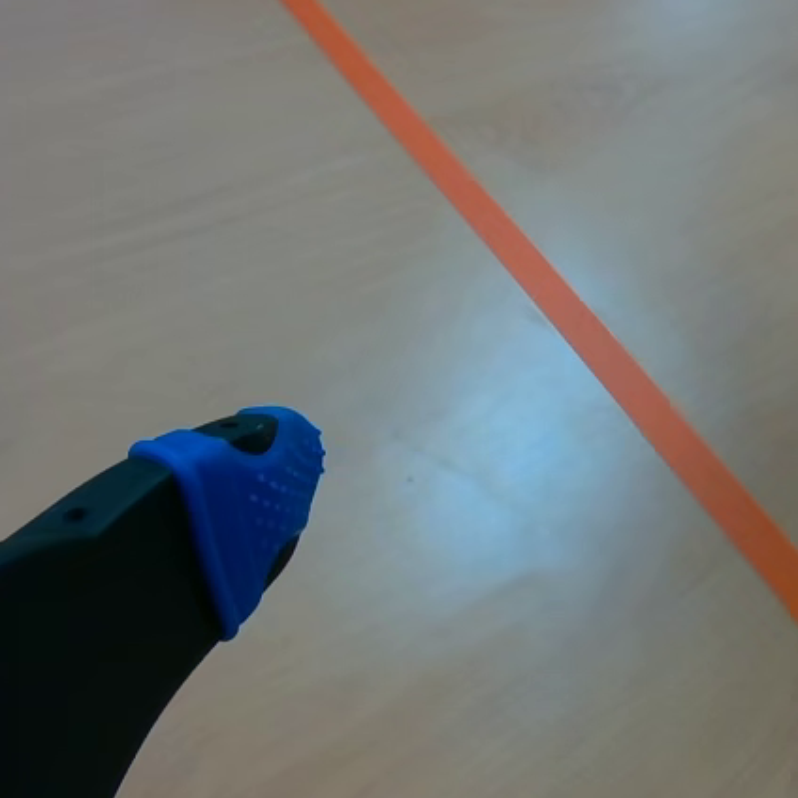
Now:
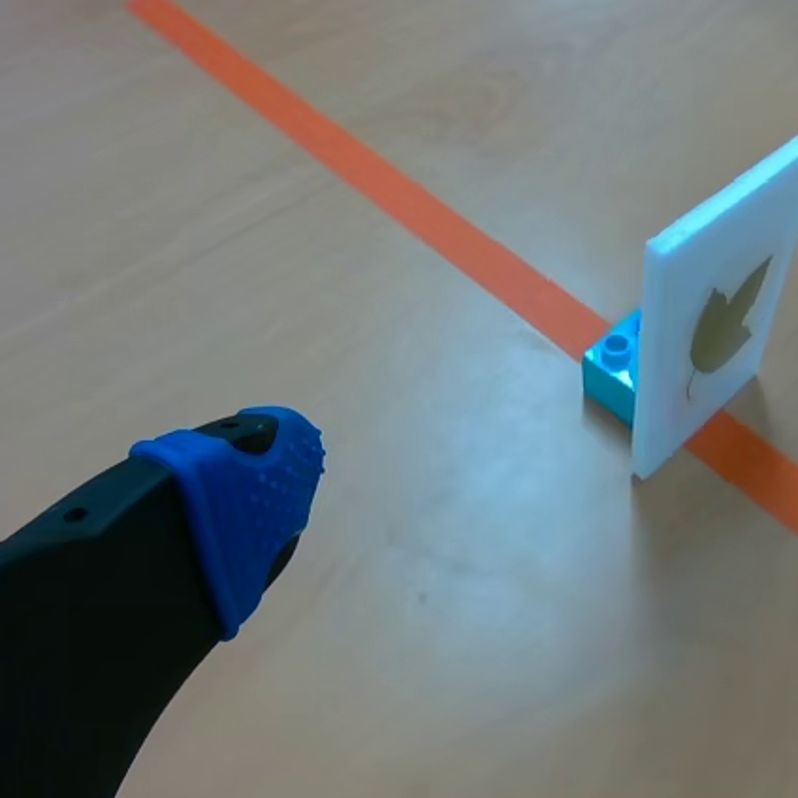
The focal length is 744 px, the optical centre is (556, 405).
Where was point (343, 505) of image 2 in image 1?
[371, 404]
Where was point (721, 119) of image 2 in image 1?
[724, 174]
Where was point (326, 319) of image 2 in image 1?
[384, 267]
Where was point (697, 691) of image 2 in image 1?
[597, 582]
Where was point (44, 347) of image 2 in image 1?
[168, 245]
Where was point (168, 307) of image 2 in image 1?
[266, 234]
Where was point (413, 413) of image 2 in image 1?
[435, 349]
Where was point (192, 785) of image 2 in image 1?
hidden
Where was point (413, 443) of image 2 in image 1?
[431, 371]
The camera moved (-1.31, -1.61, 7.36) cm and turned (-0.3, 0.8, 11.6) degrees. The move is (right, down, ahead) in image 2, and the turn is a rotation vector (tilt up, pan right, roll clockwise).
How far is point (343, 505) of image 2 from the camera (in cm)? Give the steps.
In image 1: (371, 404)
Lens distortion: small
Without the rotation = (371, 404) rotated by (0.3, -0.8, -11.6) degrees = (363, 439)
Parallax in y = 439 - 505 = -66 px
Pixels from centre = 439 - 405 = 34 px
Depth = (focal length * move down - pixels from centre * move ahead) / parallax = (744 * (-1.61) - 34 * 7.36) / (-66) = (-1197.84 - 250.24) / (-66) = -1448.08 / (-66) = 21.9 cm
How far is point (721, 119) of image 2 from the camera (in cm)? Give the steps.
In image 1: (724, 174)
Lens distortion: small
Without the rotation = (724, 174) rotated by (0.3, -0.8, -11.6) degrees = (663, 142)
Parallax in x = 663 - 721 = -58 px
Pixels from centre = 663 - 556 = 107 px
Depth = (focal length * move right - pixels from centre * move ahead) / parallax = (744 * (-1.31) - 107 * 7.36) / (-58) = (-974.64 - 787.52) / (-58) = -1762.16 / (-58) = 30.4 cm
